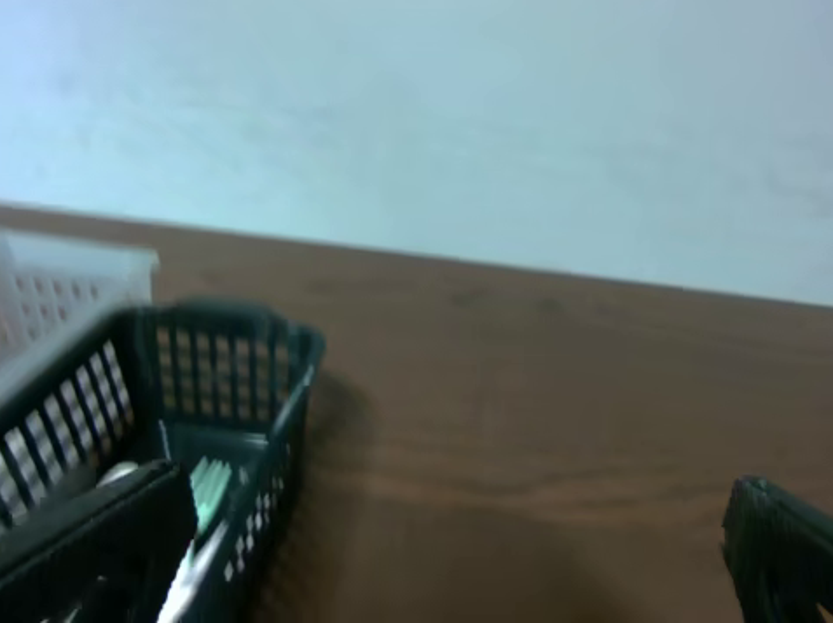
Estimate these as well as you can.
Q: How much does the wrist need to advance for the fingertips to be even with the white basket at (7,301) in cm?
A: 27.2 centimetres
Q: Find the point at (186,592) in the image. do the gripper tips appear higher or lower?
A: higher
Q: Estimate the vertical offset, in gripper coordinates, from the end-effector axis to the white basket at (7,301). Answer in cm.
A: down: 8.3 centimetres
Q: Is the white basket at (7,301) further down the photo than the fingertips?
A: no
